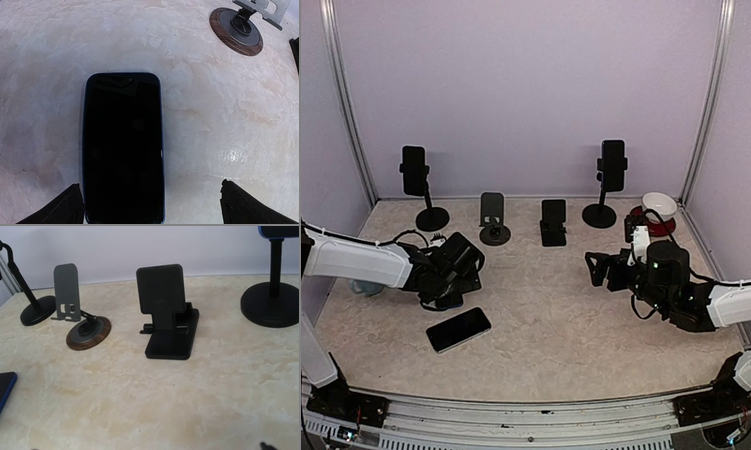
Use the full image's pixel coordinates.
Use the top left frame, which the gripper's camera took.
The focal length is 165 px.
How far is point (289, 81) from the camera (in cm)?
19.4
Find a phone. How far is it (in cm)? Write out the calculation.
Pixel: (123, 147)
Edge pixels: (80, 149), (163, 147)
Span in pixels = √((163 - 80)² + (149 - 147)²) = 83 px
Actual span ≈ 7.3 cm
Depth = focal length · actual span / span in pixels = 165 · 7.3 / 83 = 14.5 cm
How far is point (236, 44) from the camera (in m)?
0.186
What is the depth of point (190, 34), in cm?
19.0
